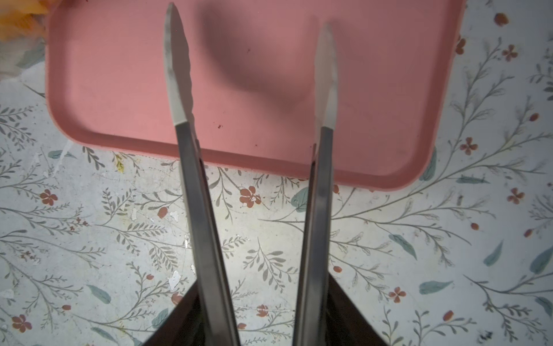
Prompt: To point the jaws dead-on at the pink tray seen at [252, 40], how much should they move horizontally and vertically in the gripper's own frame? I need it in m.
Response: 0.014 metres to the left, 0.105 metres up

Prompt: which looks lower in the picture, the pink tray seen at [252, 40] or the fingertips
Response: the fingertips

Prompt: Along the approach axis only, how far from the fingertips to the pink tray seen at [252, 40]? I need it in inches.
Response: 4.5 inches

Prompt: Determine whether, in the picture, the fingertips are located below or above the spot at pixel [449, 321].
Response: above

